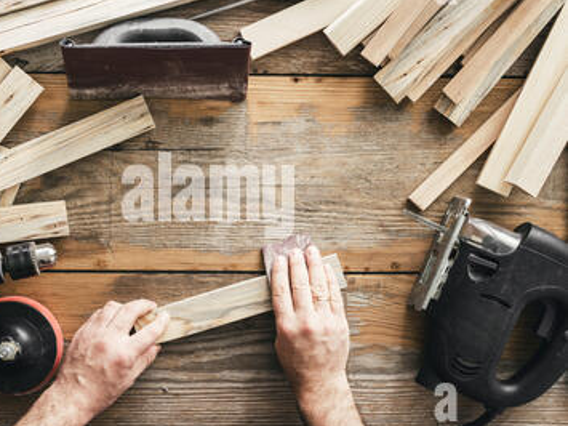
Q: Work out how far the thin wooden strip near (48,152) is from the camera's viewpoint.
A: 87.6 cm
Q: Guess how far the point at (95,108) is from the lens.
A: 89.4 cm
Q: How far does the camera sit from the angle grinder disc?
A: 83.5 cm
Q: Could you work out the distance between the angle grinder disc near (15,345) and the thin wooden strip near (48,152)?
A: 24.3 cm
Q: What is the distance between the point at (504,98) and the point at (375,305), measured point to point?
A: 32.2 cm
Q: The point at (405,152) — depth?
A: 90.9 cm
Q: What's the distance from my viewpoint to the point at (375,305)?
A: 91.2 cm
